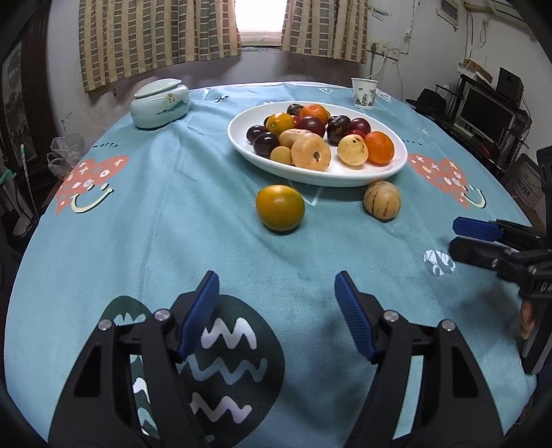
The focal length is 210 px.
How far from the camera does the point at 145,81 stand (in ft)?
2.586

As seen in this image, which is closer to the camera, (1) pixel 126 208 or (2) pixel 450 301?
(2) pixel 450 301

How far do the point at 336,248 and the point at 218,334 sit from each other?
115 millimetres

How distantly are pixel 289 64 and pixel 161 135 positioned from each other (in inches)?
36.75

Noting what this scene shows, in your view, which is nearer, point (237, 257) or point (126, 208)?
point (237, 257)

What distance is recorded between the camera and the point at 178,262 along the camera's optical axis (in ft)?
0.507

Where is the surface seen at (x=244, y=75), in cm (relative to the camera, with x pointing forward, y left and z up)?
(91.7, 16.3, 74.6)

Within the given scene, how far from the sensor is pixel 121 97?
799mm

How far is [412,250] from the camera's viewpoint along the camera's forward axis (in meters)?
0.174

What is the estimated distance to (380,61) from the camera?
897 millimetres

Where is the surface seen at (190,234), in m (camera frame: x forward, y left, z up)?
(0.174, 0.075, -0.014)

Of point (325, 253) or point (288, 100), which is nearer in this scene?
point (325, 253)

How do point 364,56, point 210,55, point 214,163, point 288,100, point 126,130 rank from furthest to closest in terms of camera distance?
point 364,56
point 210,55
point 288,100
point 126,130
point 214,163

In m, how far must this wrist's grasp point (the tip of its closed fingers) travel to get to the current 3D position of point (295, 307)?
0.030

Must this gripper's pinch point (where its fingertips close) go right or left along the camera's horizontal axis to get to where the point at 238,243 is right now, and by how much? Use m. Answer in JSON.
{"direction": "left", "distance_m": 0.030}

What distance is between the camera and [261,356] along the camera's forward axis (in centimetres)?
11.0

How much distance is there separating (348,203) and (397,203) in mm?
53

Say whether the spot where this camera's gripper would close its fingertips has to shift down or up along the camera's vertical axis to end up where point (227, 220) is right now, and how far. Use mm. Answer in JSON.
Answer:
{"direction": "up", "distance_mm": 33}

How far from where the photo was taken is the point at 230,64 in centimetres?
86.0

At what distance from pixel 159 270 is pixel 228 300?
0.063m

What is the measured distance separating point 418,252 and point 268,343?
16.2cm

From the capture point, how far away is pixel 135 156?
267 mm

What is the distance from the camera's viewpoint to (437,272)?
15.6 centimetres

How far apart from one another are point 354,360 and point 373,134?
252 mm

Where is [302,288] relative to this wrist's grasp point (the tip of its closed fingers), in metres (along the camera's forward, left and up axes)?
(0.016, -0.019, -0.016)

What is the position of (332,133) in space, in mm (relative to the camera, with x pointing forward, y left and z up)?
(268, -78, 117)

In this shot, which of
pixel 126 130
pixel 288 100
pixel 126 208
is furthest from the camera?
pixel 288 100
